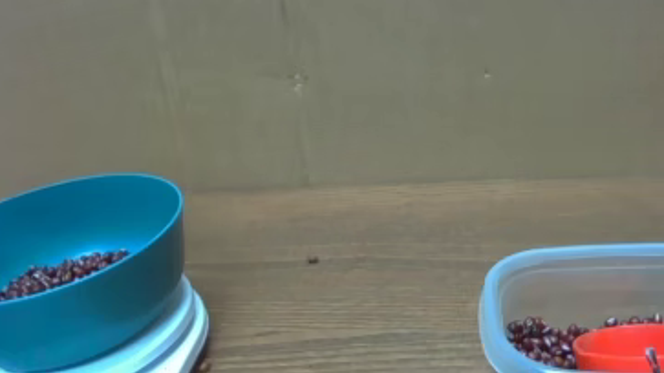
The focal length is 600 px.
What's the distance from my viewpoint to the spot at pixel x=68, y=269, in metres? 0.430 m
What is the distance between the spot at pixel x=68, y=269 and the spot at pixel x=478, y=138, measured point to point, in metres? 0.391 m
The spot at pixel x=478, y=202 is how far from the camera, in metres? 0.568 m
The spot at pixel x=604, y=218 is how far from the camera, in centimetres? 50.9 cm
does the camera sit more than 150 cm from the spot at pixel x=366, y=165 No
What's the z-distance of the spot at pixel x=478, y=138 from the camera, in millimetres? 597 mm
